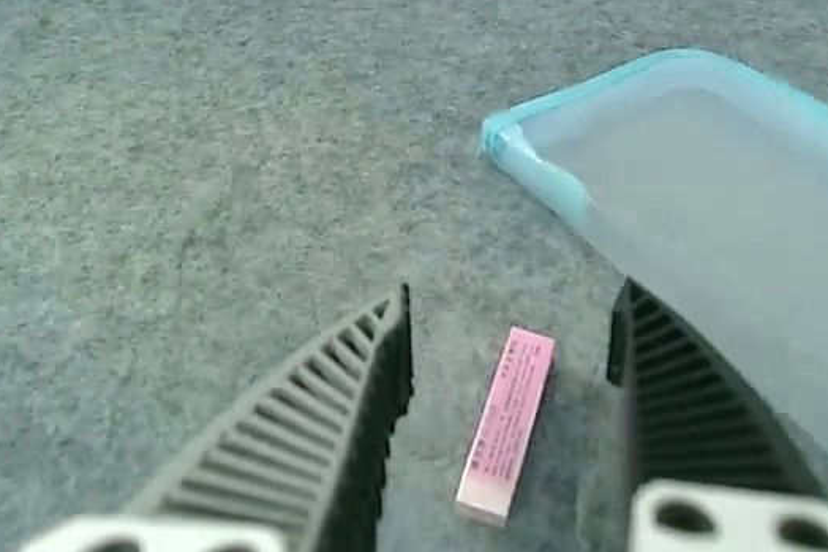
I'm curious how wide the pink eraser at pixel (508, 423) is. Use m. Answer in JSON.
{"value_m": 0.015}
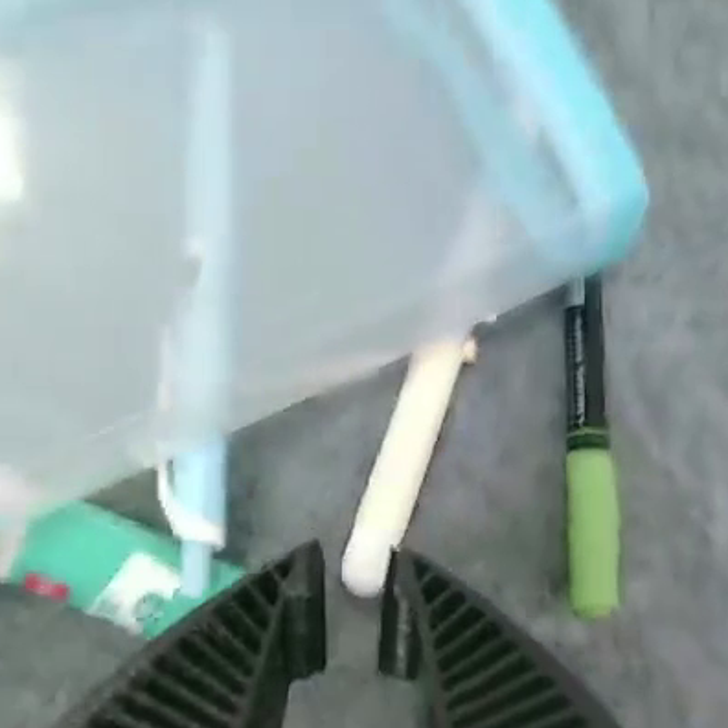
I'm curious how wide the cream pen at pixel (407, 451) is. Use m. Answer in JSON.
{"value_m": 0.012}
